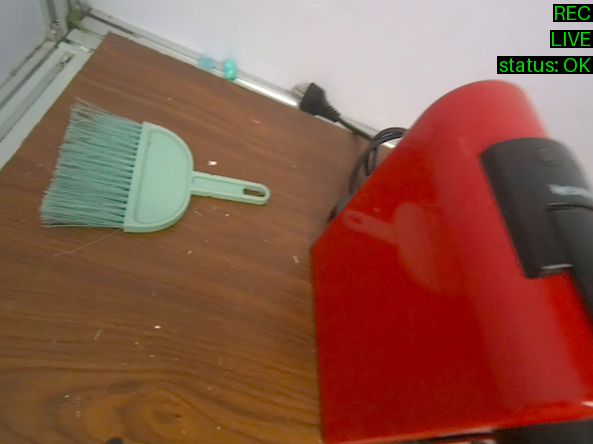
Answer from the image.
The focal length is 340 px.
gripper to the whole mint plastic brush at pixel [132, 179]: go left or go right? Left.
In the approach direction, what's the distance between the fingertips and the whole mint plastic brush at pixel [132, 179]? 0.248 metres.
